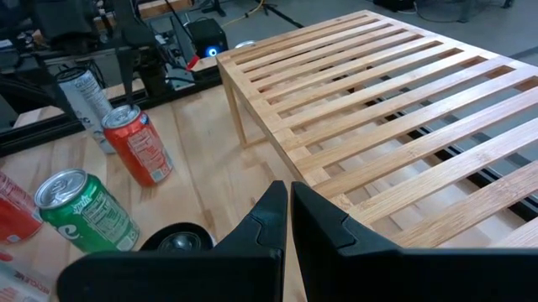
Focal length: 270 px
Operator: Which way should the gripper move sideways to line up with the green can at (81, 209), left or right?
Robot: left
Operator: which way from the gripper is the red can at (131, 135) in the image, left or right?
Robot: left
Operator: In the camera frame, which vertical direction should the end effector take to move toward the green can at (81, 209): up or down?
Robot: down
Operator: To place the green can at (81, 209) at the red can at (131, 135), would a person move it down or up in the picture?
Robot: up
